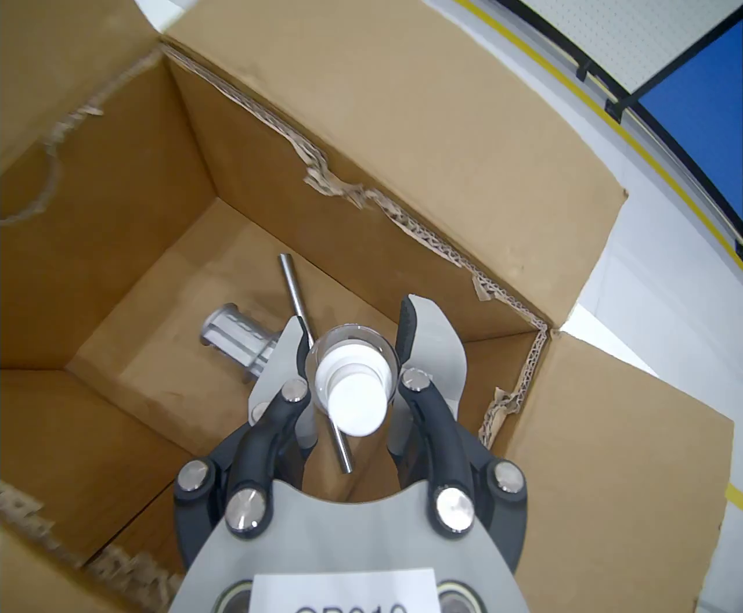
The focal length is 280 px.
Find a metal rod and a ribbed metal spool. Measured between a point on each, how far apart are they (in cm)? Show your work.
Metal rod: at (292, 291), depth ≈ 29.6 cm
Ribbed metal spool: at (233, 333), depth ≈ 24.1 cm
Gap in the image plane ≈ 5.4 cm
Depth gap = 29.6 − 24.1 = 5.5 cm
Total distance = √(gap in the image plane² + depth gap²) = √(5.4² + 5.5²) = 7.7 cm
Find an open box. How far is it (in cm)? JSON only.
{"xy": [406, 145], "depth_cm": 17.3}
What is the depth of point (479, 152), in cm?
18.1
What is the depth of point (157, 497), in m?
0.174
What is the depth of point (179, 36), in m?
0.151
